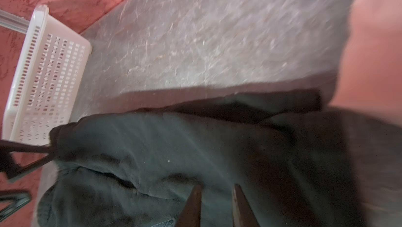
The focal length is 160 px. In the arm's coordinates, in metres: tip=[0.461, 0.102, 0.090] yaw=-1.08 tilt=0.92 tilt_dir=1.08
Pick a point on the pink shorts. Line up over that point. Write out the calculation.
Pink shorts: at (400, 47)
Where the gripper would land: (243, 183)
Offset right in the image: about 0.099 m
Offset up in the image: about 0.073 m
Image right, in the arm's axes = (cos(yaw), sin(yaw)) = (cos(-1.08), sin(-1.08)) = (0.471, -0.882)
Image up, in the arm's axes = (-sin(yaw), cos(yaw)) = (0.882, 0.471)
Move = offset right * image right + offset up * image up = 0.099 * (0.471, -0.882) + 0.073 * (0.882, 0.471) = (0.111, -0.053) m
Goal = tip + move = (0.461, 0.102) + (0.111, -0.053) = (0.572, 0.049) m
Distance to move = sqrt(0.111^2 + (-0.053)^2) = 0.123 m
Lined up to begin with (within 0.02 m)? 0.123 >= 0.02, so no
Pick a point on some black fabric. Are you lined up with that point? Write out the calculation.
Black fabric: at (160, 149)
Where the gripper would land: (243, 183)
Offset right in the image: about -0.105 m
Offset up in the image: about 0.023 m
Image right, in the arm's axes = (cos(yaw), sin(yaw)) = (cos(-1.08), sin(-1.08)) = (0.471, -0.882)
Image up, in the arm's axes = (-sin(yaw), cos(yaw)) = (0.882, 0.471)
Move = offset right * image right + offset up * image up = -0.105 * (0.471, -0.882) + 0.023 * (0.882, 0.471) = (-0.029, 0.103) m
Goal = tip + move = (0.461, 0.102) + (-0.029, 0.103) = (0.432, 0.205) m
Distance to move = sqrt((-0.029)^2 + 0.103^2) = 0.107 m
Lined up (within 0.02 m)? 0.107 >= 0.02, so no
